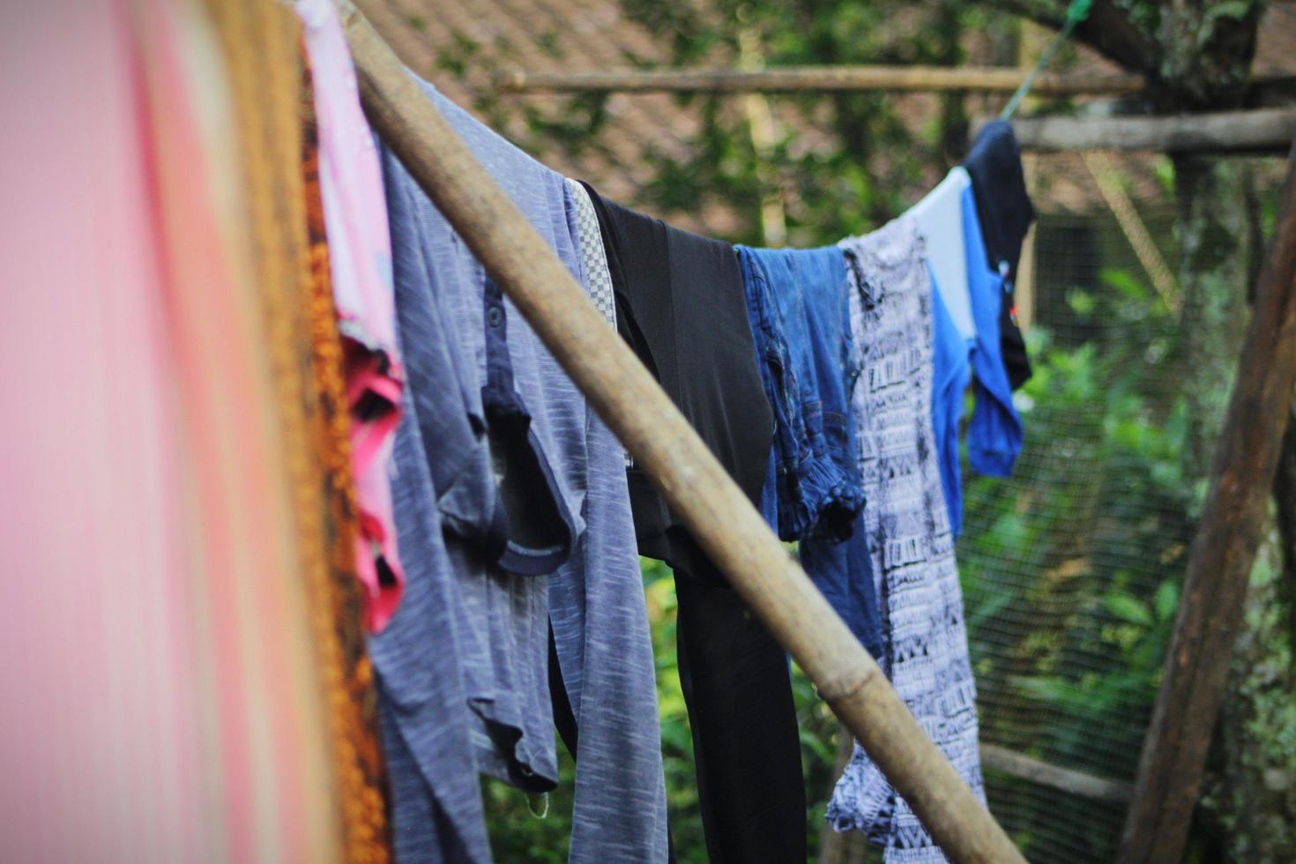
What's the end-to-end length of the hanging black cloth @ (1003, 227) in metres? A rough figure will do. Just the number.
0.5

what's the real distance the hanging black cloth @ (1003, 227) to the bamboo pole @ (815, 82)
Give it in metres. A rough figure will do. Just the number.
0.5

